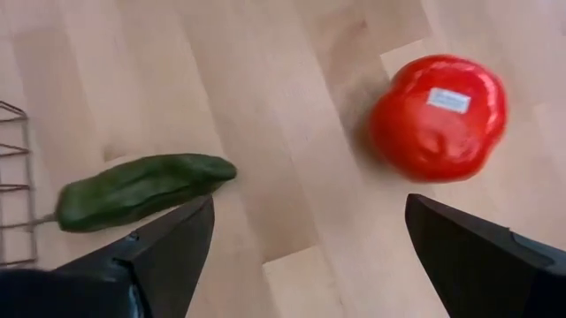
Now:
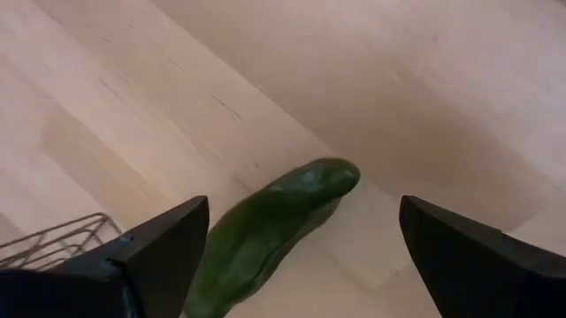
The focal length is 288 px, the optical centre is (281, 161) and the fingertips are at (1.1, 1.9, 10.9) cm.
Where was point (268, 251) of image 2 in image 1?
[155, 193]
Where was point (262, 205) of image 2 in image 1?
[172, 164]
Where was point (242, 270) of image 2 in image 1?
[130, 198]
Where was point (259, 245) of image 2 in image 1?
[151, 186]
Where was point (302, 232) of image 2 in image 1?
[189, 194]
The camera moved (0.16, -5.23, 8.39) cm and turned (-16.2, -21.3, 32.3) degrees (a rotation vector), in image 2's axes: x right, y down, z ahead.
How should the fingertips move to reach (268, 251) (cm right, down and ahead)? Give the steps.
In image 1: (155, 193)
Lens distortion: small
With the camera's turn undone = (155, 193) rotated by (16.2, 21.3, -32.3) degrees = (277, 144)
Parallax in y = 144 - 251 = -107 px
Pixels from centre = 144 - 161 = -17 px
Depth = (focal length * move down - pixels from centre * move ahead) / parallax = (288 * (-5.23) - (-17) * 8.39) / (-107) = (-1506.24 - (-142.63)) / (-107) = -1363.61 / (-107) = 12.7 cm
Right of the camera = (x - centre x) * depth / focal length = (268 - 281) * 12.7 / 288 = -0.6 cm
Down from the camera = (y - centre y) * depth / focal length = (251 - 161) * 12.7 / 288 = 4.0 cm
From the fingertips = (right, down, depth) - fingertips = (-0.6, 4.0, 12.7) - (1.1, 1.9, 10.9) = (-1.7, 2.1, 1.8) cm
Is that point where the fingertips would close? no
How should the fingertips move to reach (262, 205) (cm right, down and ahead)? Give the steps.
In image 1: (172, 164)
Lens distortion: small
With the camera's turn undone = (172, 164) rotated by (16.2, 21.3, -32.3) degrees = (274, 113)
Parallax in y = 113 - 205 = -92 px
Pixels from centre = 113 - 161 = -48 px
Depth = (focal length * move down - pixels from centre * move ahead) / parallax = (288 * (-5.23) - (-48) * 8.39) / (-92) = (-1506.24 - (-402.72)) / (-92) = -1103.52 / (-92) = 12.0 cm
Right of the camera = (x - centre x) * depth / focal length = (262 - 281) * 12.0 / 288 = -0.8 cm
Down from the camera = (y - centre y) * depth / focal length = (205 - 161) * 12.0 / 288 = 1.8 cm
From the fingertips = (right, down, depth) - fingertips = (-0.8, 1.8, 12.0) - (1.1, 1.9, 10.9) = (-1.9, -0.1, 1.1) cm
Is that point where the fingertips would close? maybe
